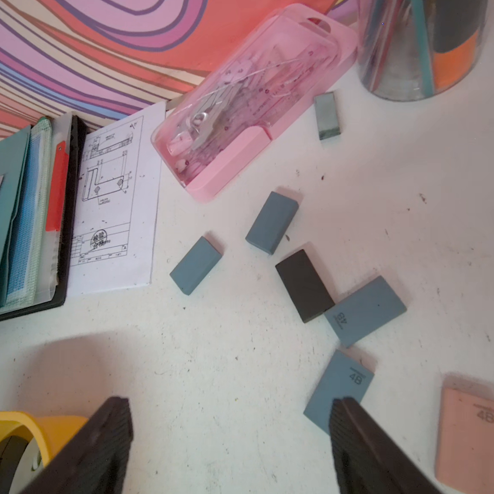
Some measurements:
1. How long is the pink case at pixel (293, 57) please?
20.3 cm
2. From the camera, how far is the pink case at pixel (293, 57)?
27.5 cm
